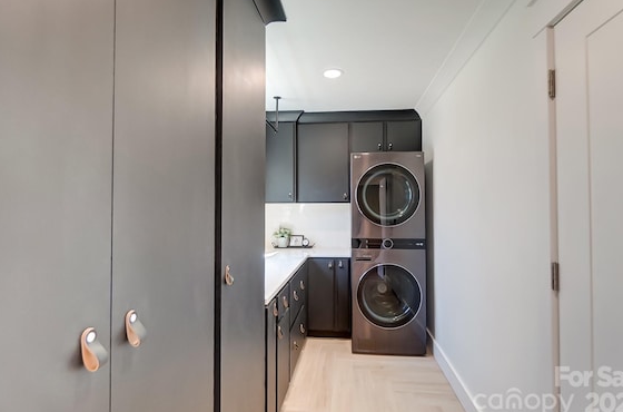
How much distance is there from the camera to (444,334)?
2738 millimetres

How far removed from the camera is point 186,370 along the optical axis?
2.85 feet

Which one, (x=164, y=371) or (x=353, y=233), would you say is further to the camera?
(x=353, y=233)

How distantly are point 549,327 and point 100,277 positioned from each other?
59.2 inches

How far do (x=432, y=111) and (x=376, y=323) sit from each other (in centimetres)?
205

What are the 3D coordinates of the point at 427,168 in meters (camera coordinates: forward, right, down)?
(3.23, 1.15, -0.37)

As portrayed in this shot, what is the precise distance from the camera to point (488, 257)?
6.03 feet

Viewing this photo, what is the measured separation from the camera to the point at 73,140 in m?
0.50

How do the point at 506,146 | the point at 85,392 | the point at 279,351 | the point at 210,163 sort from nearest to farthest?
the point at 85,392 → the point at 210,163 → the point at 506,146 → the point at 279,351

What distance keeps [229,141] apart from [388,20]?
48.9 inches

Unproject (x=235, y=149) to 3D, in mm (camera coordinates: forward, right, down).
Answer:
(1187, -275, -204)

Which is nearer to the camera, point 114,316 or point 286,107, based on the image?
point 114,316

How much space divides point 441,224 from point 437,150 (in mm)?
645

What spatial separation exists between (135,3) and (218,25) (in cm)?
45

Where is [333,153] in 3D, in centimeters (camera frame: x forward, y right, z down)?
(357, 24, -58)

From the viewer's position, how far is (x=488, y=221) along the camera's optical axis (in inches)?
72.1

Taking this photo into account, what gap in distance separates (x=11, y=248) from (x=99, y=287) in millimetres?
170

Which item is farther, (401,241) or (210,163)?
(401,241)

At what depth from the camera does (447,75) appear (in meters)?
2.42

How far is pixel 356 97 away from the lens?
305 centimetres

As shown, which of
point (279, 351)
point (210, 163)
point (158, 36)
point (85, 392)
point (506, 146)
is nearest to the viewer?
point (85, 392)

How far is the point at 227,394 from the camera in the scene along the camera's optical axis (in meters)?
1.15

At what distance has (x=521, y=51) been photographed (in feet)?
4.83
